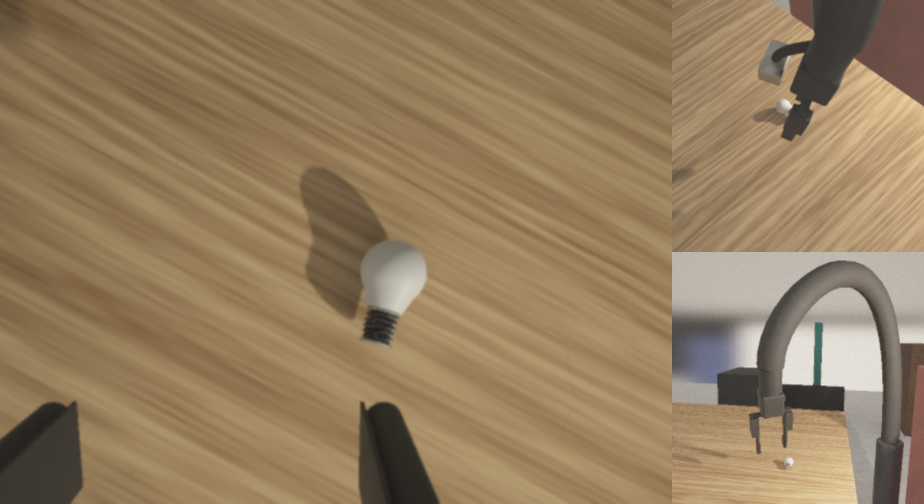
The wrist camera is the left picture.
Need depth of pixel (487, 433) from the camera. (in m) About 0.190 meters
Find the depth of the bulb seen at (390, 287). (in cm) About 17.1 centimeters
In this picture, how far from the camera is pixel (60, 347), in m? About 0.167 meters
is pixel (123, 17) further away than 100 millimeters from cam Yes
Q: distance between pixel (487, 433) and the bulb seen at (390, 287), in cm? About 7.8 centimeters
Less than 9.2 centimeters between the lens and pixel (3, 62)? No
